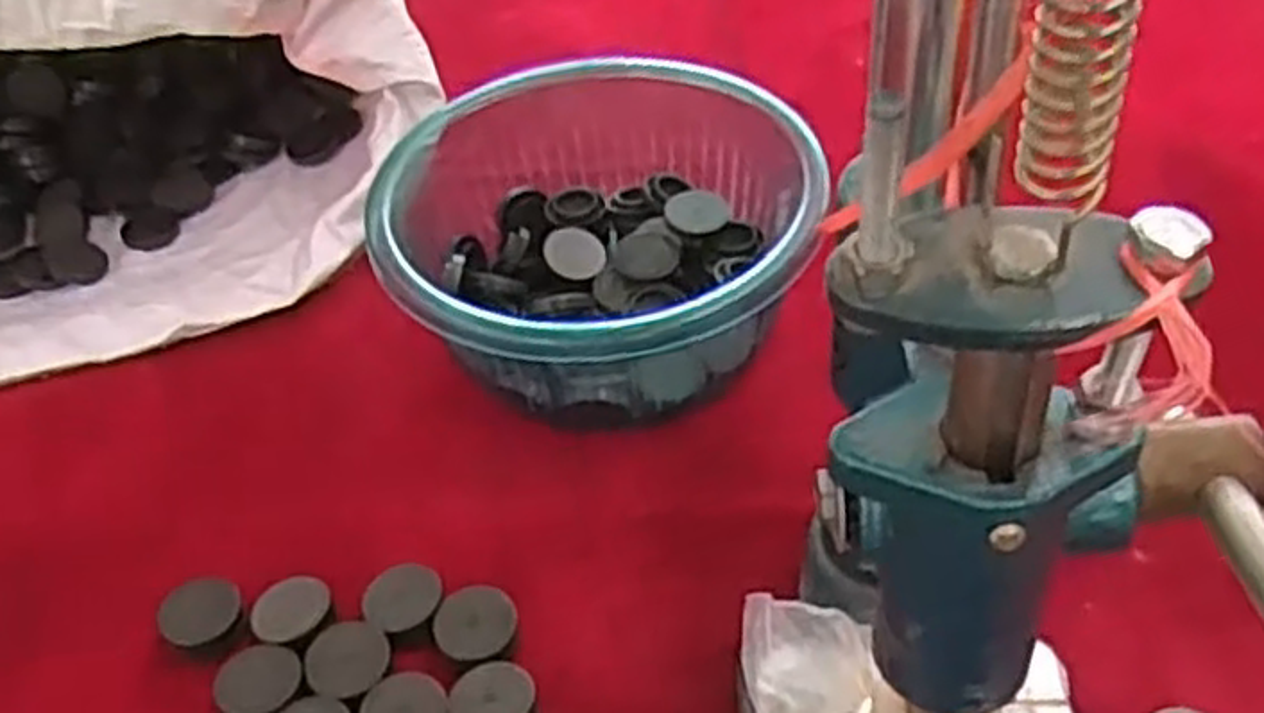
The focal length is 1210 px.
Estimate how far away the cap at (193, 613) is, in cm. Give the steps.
Endpoints: (156, 612), (242, 612)
Real span ≈ 3.5 cm
Span in pixels = 242 - 156 = 86 px
Distance from the camera = focal length × real span / span in pixels = 1210 × 3.5 / 86 = 49.2 cm
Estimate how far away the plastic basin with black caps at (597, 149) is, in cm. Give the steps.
Endpoints: (366, 200), (830, 200)
Real span ≈ 23.0 cm
Span in pixels = 830 - 366 = 464 px
Distance from the camera = focal length × real span / span in pixels = 1210 × 23.0 / 464 = 60.0 cm
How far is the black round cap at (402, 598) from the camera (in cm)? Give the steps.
Endpoints: (362, 598), (442, 598)
Real span ≈ 3.3 cm
Span in pixels = 442 - 362 = 80 px
Distance from the camera = focal length × real span / span in pixels = 1210 × 3.3 / 80 = 49.9 cm
